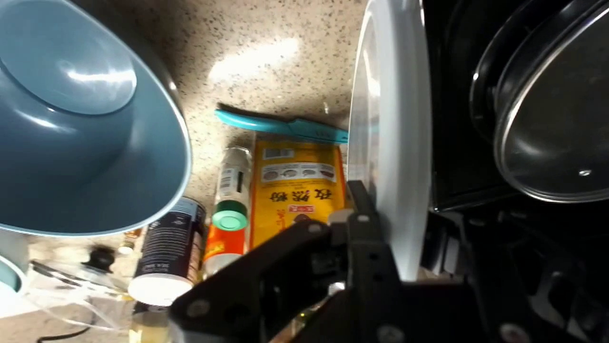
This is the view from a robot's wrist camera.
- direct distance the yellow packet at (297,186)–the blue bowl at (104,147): 24.5 centimetres.
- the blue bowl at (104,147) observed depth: 43.5 centimetres.
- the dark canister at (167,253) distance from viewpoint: 47.8 centimetres.
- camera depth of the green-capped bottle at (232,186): 42.7 centimetres.
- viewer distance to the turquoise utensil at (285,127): 45.2 centimetres.
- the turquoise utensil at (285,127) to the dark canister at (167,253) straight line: 23.6 centimetres.
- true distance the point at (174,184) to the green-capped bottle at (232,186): 8.0 centimetres.
